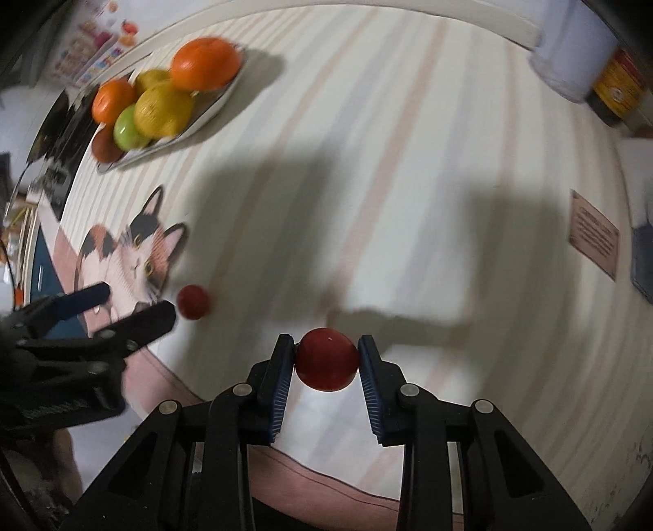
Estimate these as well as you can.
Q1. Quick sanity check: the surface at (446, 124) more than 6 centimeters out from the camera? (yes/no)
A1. Yes.

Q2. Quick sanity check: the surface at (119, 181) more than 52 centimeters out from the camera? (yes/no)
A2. No.

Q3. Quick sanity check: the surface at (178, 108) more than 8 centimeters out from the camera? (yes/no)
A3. Yes.

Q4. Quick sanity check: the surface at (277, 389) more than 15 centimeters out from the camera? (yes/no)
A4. No.

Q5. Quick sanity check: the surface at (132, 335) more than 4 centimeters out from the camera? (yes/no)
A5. Yes.

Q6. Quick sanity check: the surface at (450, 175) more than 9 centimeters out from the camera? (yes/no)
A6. Yes.

